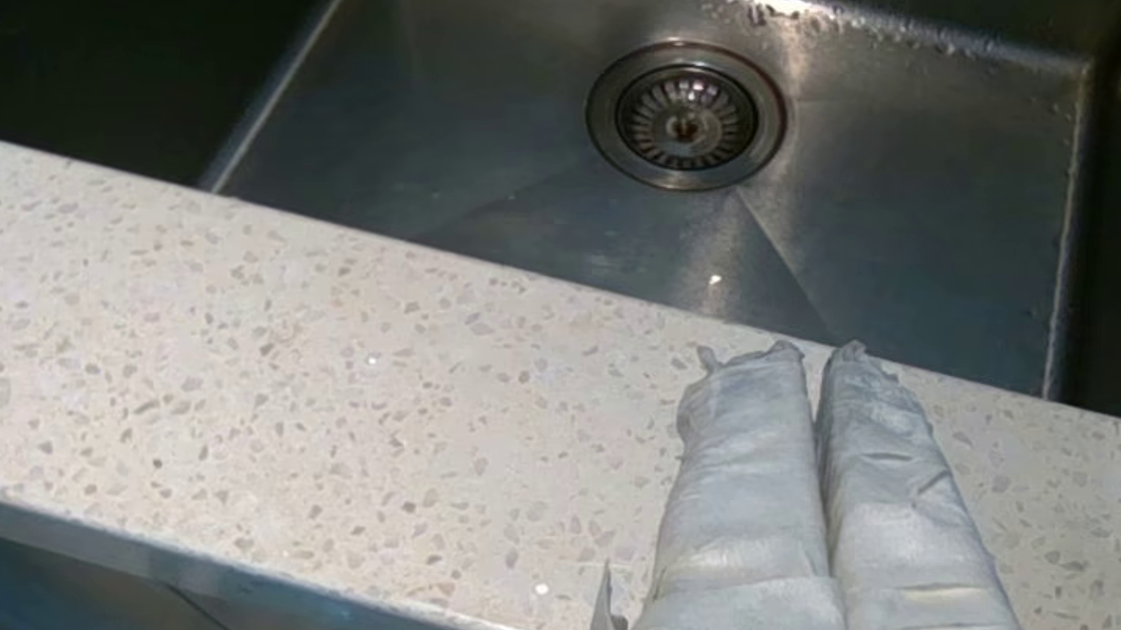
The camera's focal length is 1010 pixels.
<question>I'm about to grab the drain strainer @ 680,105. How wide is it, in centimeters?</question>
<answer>11.8 centimeters</answer>
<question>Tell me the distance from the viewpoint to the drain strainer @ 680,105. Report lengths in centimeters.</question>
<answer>61.7 centimeters</answer>
